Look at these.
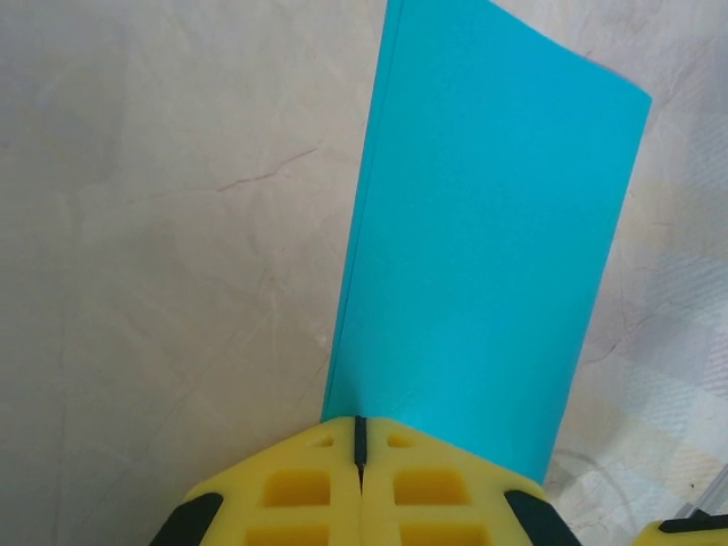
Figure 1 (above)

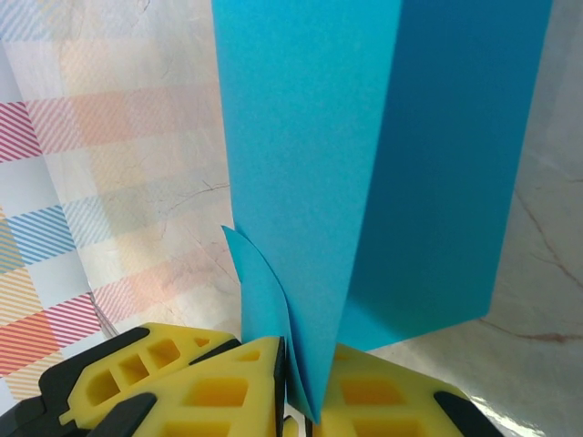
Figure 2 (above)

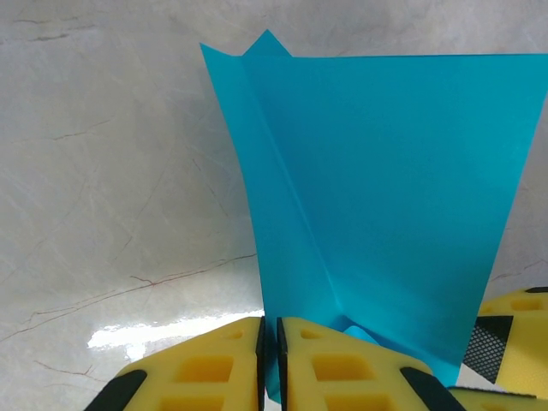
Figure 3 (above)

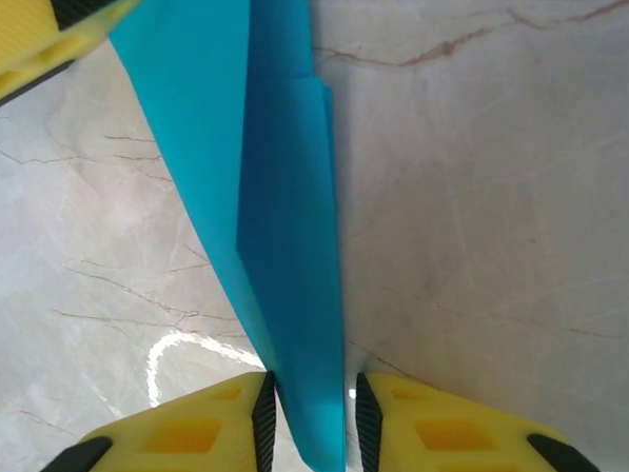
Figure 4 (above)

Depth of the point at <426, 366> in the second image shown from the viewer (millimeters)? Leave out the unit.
94
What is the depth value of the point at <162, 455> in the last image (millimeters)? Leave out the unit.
58
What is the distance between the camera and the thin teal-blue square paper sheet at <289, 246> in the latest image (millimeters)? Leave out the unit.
80
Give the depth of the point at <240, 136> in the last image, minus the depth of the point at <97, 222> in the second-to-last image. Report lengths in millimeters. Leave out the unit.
-32
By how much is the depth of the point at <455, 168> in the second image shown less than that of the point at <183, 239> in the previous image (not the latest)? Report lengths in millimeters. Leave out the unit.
49
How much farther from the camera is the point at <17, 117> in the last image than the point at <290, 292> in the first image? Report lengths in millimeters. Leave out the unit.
31
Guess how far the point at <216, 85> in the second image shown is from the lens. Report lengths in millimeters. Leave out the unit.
127
